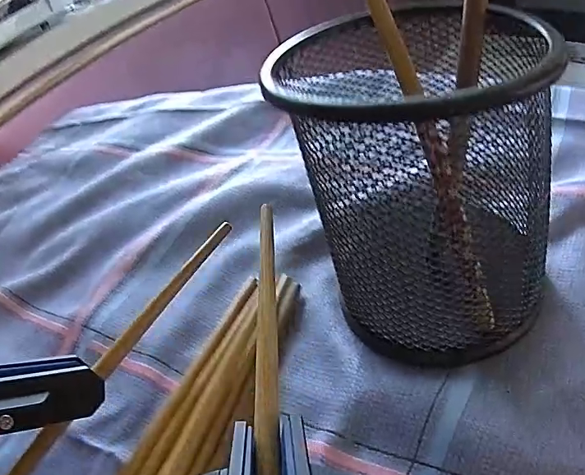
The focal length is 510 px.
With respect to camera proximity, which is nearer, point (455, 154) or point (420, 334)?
point (455, 154)

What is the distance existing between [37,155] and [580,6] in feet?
7.125

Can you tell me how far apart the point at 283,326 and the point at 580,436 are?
0.115 meters

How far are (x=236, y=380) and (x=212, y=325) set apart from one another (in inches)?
1.43

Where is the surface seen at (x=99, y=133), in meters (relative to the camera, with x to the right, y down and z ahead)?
(-0.164, -0.094, 0.409)

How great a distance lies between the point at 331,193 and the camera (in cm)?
14.4

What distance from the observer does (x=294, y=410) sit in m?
0.164

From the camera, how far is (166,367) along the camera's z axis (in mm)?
191

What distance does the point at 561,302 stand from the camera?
16.7cm

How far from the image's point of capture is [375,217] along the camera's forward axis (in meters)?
0.137

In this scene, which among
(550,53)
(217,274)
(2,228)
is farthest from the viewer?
(2,228)

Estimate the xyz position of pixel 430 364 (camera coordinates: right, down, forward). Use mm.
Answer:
(47, 42, 163)

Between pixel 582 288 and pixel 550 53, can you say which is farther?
pixel 582 288

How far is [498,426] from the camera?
136mm

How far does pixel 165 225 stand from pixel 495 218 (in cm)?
18.0

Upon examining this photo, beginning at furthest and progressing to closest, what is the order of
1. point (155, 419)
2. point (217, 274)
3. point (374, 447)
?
point (217, 274) > point (155, 419) > point (374, 447)

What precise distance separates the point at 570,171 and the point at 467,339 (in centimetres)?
11.9

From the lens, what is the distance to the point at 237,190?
27.1 cm

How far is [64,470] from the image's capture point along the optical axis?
0.537ft

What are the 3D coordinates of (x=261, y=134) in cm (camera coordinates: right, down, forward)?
(-1.9, -6.7, 32.4)

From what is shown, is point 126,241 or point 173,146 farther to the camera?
point 173,146

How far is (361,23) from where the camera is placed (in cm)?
16.9

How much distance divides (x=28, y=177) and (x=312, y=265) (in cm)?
29.7
